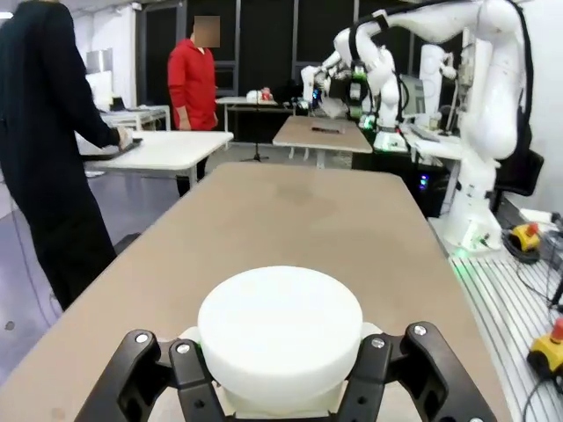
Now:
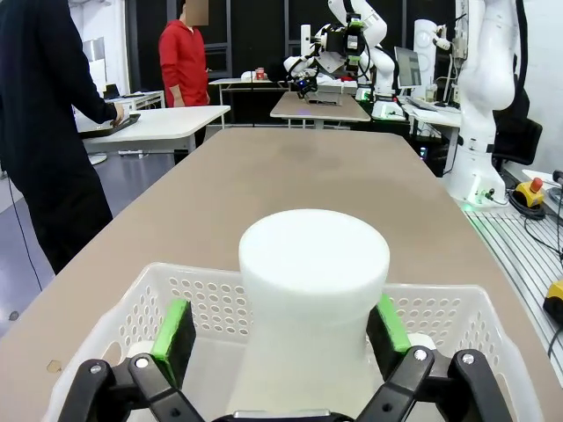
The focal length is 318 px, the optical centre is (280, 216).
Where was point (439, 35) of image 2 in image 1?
[445, 63]
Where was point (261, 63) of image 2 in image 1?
[268, 84]
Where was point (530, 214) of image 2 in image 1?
[524, 258]
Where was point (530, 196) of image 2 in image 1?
[524, 240]
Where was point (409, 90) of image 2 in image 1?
[413, 118]
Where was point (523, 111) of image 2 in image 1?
[525, 143]
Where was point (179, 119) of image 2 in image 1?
[182, 147]
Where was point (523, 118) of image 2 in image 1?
[525, 150]
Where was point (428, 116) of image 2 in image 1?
[430, 148]
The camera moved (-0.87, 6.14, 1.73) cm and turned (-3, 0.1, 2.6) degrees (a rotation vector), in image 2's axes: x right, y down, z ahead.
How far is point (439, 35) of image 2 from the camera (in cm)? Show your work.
In image 1: (445, 63)
Lens distortion: too large to triangulate
Estimated depth ≈ 229.2 cm
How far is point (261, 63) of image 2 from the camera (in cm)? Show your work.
In image 1: (268, 84)
Lens distortion: too large to triangulate
Estimated depth ≈ 407.4 cm
